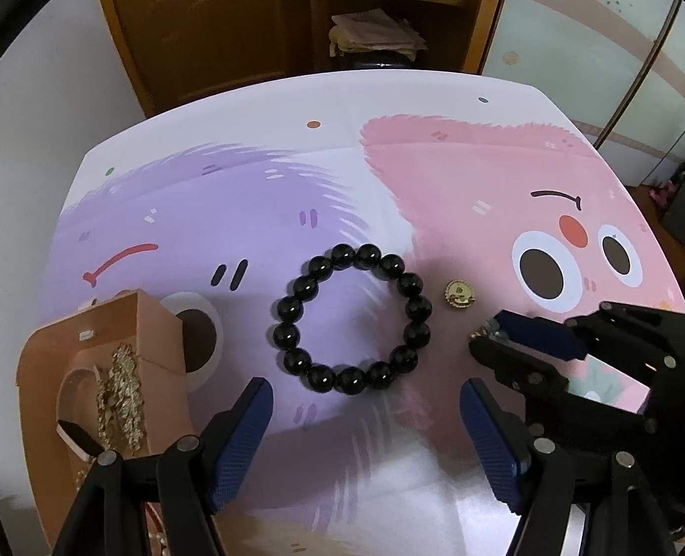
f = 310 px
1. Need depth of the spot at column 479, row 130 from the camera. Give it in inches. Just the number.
10.4
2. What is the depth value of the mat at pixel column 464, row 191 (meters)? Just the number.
0.223
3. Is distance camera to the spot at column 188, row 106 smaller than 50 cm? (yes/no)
Yes
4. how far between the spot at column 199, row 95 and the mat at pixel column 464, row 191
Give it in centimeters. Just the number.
148.9
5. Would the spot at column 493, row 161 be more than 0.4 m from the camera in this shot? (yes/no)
No
